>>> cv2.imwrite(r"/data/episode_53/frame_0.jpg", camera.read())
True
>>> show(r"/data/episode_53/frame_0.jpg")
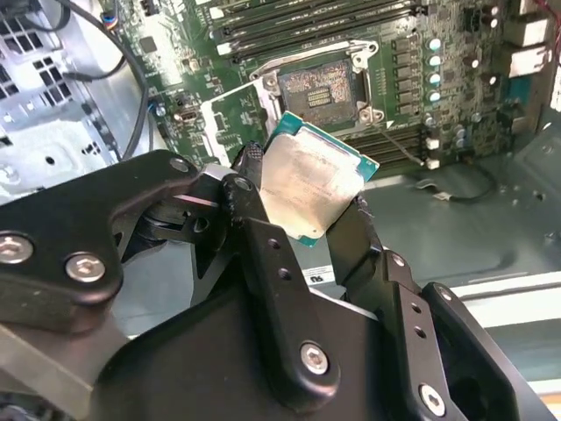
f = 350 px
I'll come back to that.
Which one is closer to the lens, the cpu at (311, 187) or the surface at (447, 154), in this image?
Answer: The cpu at (311, 187).
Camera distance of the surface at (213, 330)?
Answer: 6.5 centimetres.
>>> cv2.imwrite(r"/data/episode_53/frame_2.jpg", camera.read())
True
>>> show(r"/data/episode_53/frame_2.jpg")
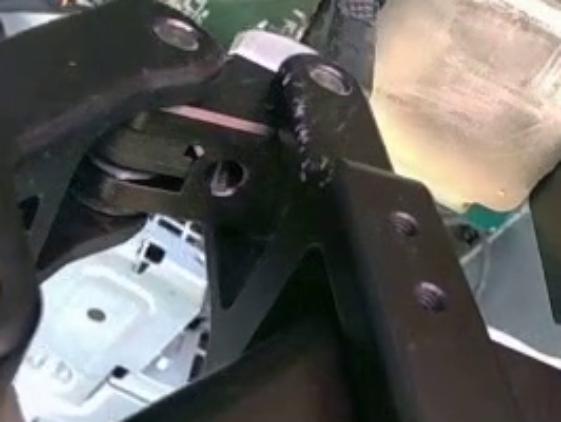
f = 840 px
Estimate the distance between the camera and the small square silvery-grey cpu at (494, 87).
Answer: 13.8 centimetres.
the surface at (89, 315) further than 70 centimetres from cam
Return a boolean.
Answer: False
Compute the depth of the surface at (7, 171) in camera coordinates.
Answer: 7.7 centimetres.
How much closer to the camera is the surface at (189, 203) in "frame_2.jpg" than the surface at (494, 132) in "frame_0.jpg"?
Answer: 19.6 centimetres.
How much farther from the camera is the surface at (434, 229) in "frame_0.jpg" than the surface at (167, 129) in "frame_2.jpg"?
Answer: 16.4 centimetres.
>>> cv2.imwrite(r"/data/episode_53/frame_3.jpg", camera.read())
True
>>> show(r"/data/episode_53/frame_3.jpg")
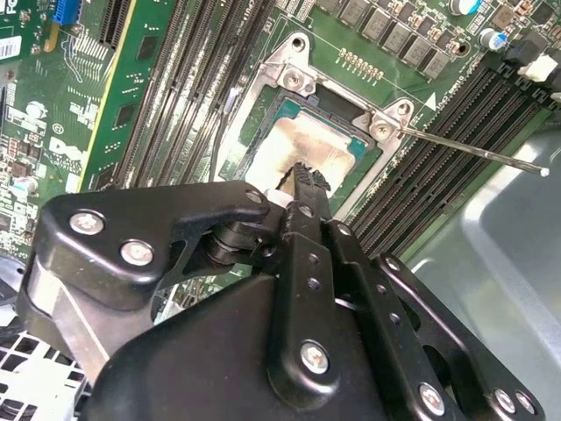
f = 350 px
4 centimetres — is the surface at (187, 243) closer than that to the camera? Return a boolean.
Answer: False
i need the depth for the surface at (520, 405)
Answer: 8.1 centimetres.
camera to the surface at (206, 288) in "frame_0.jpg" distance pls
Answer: 9.7 centimetres.
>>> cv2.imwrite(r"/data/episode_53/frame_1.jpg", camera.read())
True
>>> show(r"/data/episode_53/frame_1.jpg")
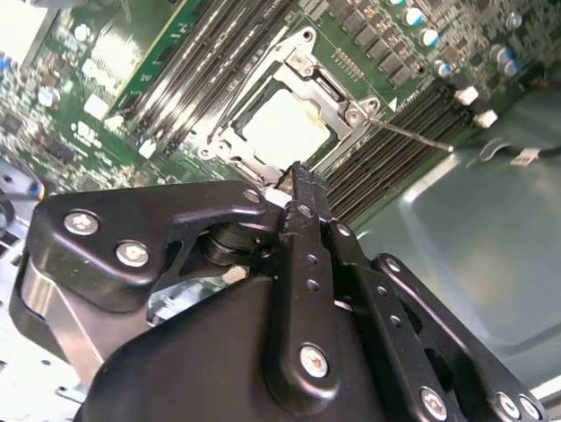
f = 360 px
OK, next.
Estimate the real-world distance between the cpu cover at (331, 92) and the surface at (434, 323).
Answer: 14.7 centimetres.
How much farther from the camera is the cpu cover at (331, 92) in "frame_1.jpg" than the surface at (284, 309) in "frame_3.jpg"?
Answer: 13.6 centimetres.
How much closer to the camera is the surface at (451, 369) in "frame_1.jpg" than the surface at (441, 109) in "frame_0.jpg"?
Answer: 19.9 centimetres.
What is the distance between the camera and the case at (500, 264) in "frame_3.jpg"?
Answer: 15.6 centimetres.
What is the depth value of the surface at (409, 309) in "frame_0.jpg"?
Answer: 9.1 centimetres.
